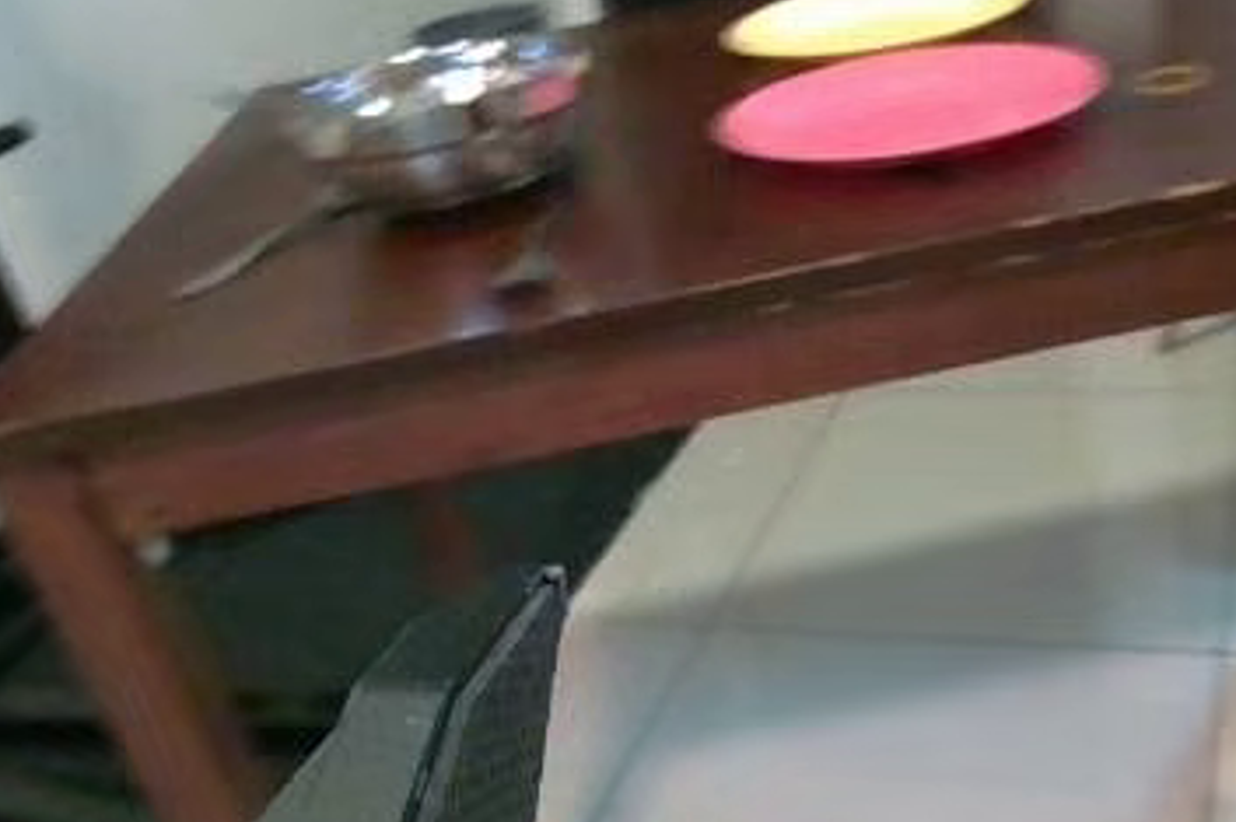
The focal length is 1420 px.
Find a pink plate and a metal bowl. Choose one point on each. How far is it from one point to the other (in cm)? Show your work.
Pink plate: at (873, 113), depth ≈ 79.9 cm
Metal bowl: at (460, 117), depth ≈ 74.6 cm
Gap in the image plane ≈ 22.1 cm
Depth gap = 79.9 - 74.6 = 5.3 cm
Distance = √(gap in the image plane² + depth gap²) = √(22.1² + 5.3²) = 22.7 cm
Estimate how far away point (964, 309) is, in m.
0.610
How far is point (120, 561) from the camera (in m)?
0.630
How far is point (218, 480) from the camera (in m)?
0.610
